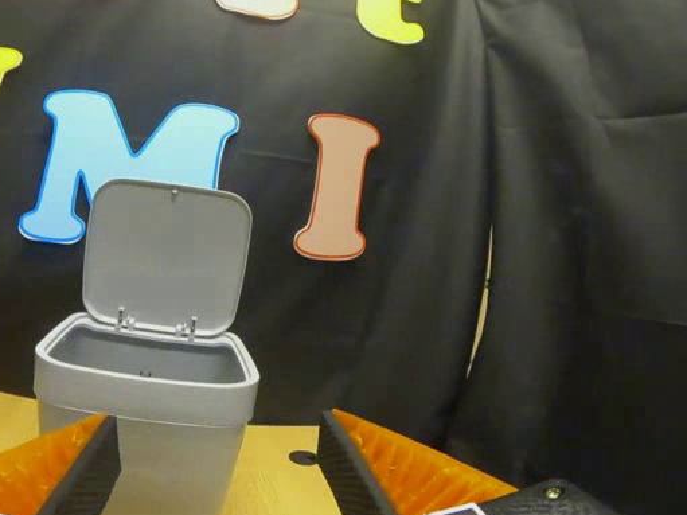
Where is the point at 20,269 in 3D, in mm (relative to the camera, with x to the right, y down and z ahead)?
(-528, 31, 571)

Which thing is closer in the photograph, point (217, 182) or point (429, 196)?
point (217, 182)

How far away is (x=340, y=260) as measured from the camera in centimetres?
83.3

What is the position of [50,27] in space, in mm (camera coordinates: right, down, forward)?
(-512, -496, 557)

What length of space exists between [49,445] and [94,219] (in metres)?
0.398

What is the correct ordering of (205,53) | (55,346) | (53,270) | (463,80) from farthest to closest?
(463,80) → (205,53) → (53,270) → (55,346)

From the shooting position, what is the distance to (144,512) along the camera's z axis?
0.323m

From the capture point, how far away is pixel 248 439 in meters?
0.730

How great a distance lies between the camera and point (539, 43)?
791mm

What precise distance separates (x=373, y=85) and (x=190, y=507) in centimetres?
86.3

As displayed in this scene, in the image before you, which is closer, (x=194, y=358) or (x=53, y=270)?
(x=194, y=358)

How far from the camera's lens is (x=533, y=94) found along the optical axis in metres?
0.804

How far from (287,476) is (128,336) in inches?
14.71

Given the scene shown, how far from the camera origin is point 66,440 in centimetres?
10.8

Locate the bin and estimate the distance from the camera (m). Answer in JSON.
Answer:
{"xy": [159, 432], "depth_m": 0.315}

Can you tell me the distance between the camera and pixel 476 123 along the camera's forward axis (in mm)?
886

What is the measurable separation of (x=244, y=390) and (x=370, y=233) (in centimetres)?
56.0

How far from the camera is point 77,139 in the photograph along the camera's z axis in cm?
58.3
